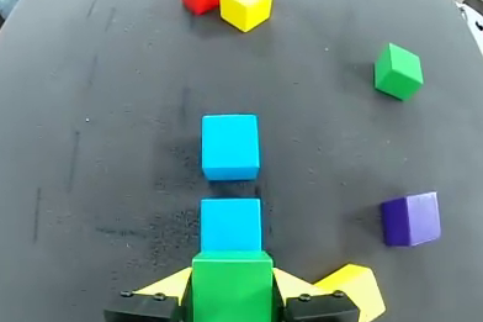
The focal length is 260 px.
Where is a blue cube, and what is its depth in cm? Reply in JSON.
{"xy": [232, 148], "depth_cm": 13.6}
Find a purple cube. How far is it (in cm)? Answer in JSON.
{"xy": [412, 222], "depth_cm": 12.6}
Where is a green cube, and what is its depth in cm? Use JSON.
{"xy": [398, 68], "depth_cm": 15.1}
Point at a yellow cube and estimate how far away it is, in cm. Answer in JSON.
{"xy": [245, 1], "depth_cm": 16.4}
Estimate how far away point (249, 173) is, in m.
0.145
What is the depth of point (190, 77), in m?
0.182
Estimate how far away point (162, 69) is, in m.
0.184
